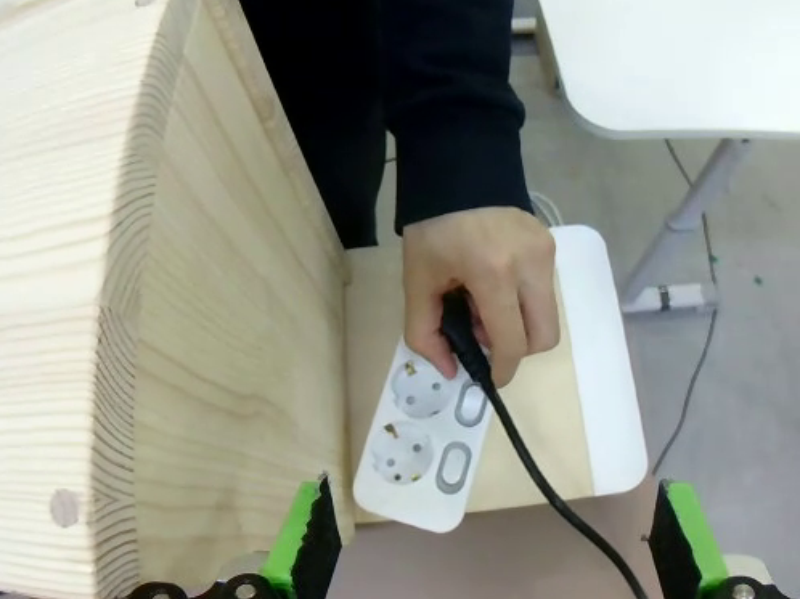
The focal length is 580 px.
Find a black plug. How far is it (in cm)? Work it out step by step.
Location: (457, 320)
Endpoints: (448, 293), (475, 380)
Apparent size = √((475 - 448)² + (380 - 293)²) = 91 px
Real size ≈ 5.4 cm
Distance from the camera = focal length × real size / apparent size = 580 × 5.4 / 91 = 34.4 cm
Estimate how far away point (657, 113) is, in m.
0.547
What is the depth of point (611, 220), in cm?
150.2
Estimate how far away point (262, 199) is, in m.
0.228
